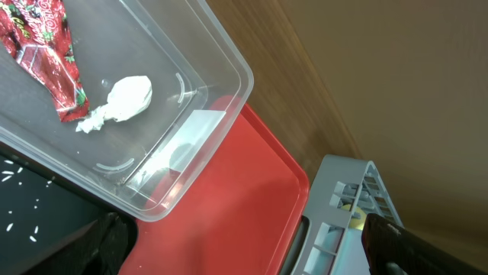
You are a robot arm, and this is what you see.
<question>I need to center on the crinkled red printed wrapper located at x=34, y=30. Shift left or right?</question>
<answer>Left.</answer>
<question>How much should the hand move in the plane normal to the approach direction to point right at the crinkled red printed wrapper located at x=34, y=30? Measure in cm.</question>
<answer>Left 18.2 centimetres, up 6.3 centimetres.</answer>
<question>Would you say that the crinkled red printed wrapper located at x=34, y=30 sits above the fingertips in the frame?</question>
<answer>Yes.</answer>
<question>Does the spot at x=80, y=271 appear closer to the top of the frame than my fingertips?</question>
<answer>No.</answer>
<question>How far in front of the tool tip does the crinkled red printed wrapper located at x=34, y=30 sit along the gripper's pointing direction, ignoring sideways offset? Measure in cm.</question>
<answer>About 16.2 centimetres.</answer>
